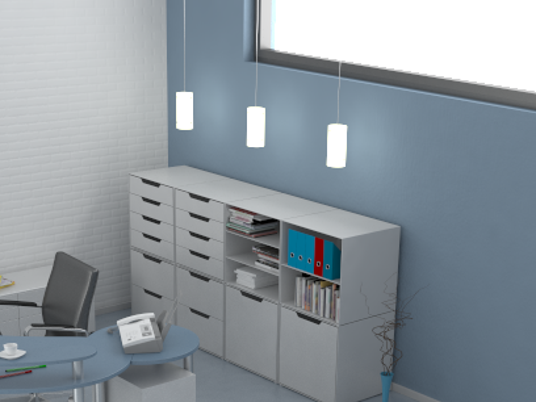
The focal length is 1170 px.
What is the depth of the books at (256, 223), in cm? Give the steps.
Opposite edges: (227, 221), (277, 226)
Real size ≈ 34.3 cm
Size in pixels = √((277 - 227)² + (226 - 221)²) = 50 px
Distance from the camera = focal length · real size / size in pixels = 1170 · 34.3 / 50 = 802.6 cm
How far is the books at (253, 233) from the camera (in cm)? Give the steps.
Opposite edges: (227, 232), (278, 232)
Real size ≈ 34.9 cm
Size in pixels = 278 - 227 = 51 px
Distance from the camera = focal length · real size / size in pixels = 1170 · 34.9 / 51 = 800.6 cm
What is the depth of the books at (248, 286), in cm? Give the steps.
Opposite edges: (236, 284), (278, 284)
Real size ≈ 29.5 cm
Size in pixels = 278 - 236 = 42 px
Distance from the camera = focal length · real size / size in pixels = 1170 · 29.5 / 42 = 821.8 cm
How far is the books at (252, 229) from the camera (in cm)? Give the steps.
Opposite edges: (227, 230), (279, 227)
Real size ≈ 35.5 cm
Size in pixels = √((279 - 227)² + (230 - 227)²) = 52 px
Distance from the camera = focal length · real size / size in pixels = 1170 · 35.5 / 52 = 798.8 cm
